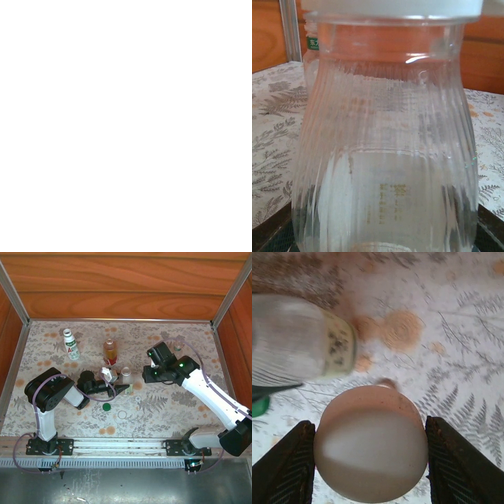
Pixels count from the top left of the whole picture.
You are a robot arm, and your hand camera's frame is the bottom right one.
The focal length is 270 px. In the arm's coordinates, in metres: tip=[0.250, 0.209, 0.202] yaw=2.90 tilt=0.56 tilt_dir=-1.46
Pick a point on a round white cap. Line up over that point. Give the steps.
Round white cap: pixel (371, 439)
Going straight down, the gripper lands at: (370, 431)
Gap right in the image ≈ 0.002 m
Gap up in the image ≈ 0.000 m
Image right, in the arm's axes = (cos(yaw), sin(yaw)) = (cos(2.90), sin(2.90)) = (-0.971, 0.239)
Image up, in the arm's axes = (-sin(yaw), cos(yaw)) = (-0.239, -0.971)
Move = gap right × image right + gap up × image up = 0.002 × (-0.971, 0.239) + 0.000 × (-0.239, -0.971) = (-0.002, 0.000) m
Goal = tip + move = (0.250, 0.209) + (-0.002, 0.000) = (0.248, 0.209) m
Length of the move = √((-0.002)² + 0.000²) = 0.002 m
Lined up to begin with (within 0.02 m)? 0.002 < 0.02, so yes
